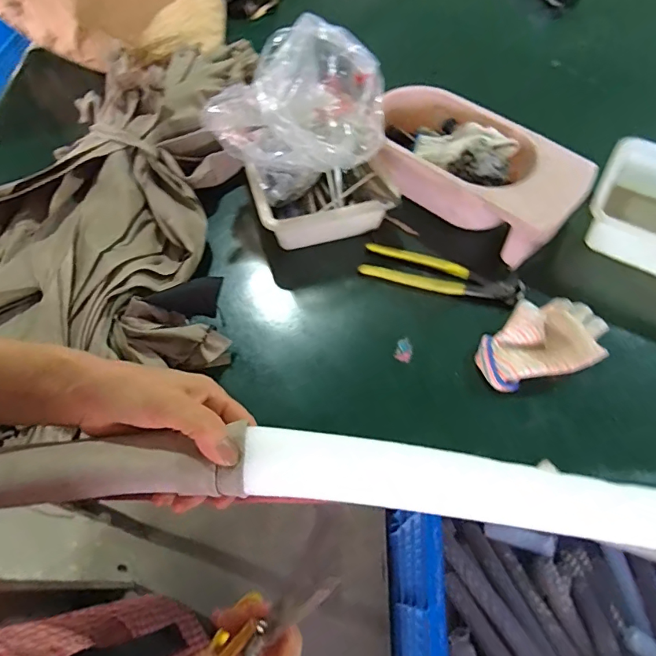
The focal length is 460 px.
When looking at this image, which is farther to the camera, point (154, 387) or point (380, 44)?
point (380, 44)

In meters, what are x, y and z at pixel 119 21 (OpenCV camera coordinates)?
(-0.366, -0.538, 0.812)

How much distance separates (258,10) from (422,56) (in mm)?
356

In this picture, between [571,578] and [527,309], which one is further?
[571,578]

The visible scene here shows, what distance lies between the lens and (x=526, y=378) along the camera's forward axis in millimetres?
520

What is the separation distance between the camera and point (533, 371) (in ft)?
1.704

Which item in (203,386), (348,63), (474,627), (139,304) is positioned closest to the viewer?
(203,386)

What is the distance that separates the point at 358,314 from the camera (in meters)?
0.598

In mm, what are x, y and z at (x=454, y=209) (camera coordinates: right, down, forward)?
(167, -156, 608)

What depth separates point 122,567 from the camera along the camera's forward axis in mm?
1257

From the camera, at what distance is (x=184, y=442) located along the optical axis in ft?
1.002

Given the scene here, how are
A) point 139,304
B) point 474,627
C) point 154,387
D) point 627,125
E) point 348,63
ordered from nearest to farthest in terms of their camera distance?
point 154,387 → point 139,304 → point 348,63 → point 627,125 → point 474,627

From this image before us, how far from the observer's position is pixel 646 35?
3.297 ft

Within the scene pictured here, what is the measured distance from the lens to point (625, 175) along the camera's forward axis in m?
0.645

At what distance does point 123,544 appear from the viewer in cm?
128.8

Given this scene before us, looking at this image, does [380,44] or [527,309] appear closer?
[527,309]

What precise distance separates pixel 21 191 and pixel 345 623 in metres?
1.180

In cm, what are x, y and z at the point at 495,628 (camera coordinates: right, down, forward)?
(34.9, 62.7, 96.4)

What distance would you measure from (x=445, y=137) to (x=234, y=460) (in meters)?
0.537

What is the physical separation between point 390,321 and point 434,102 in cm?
33.4

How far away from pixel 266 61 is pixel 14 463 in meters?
0.457

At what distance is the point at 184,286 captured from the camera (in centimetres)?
52.1

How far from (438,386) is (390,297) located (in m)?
0.140
